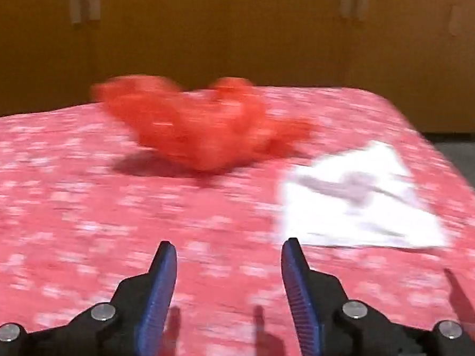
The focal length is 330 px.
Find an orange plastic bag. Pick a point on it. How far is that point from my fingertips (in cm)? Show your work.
Where the fingertips would meet: pixel (229, 252), depth ≈ 13.1 cm
Orange plastic bag: pixel (220, 129), depth ≈ 23.4 cm
Ahead = object depth - fingertip depth = 23.4 - 13.1 = 10.3 cm
Right of the fingertips ≈ -0.7 cm
Down from the fingertips ≈ -6.2 cm
Straight-line distance = sqrt(ahead^2 + right^2 + down^2) = sqrt(10.3^2 + (-0.7)^2 + (-6.2)^2) = 12.0 cm
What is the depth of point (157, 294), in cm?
8.7
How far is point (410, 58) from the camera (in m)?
0.937
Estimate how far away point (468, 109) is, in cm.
108.6
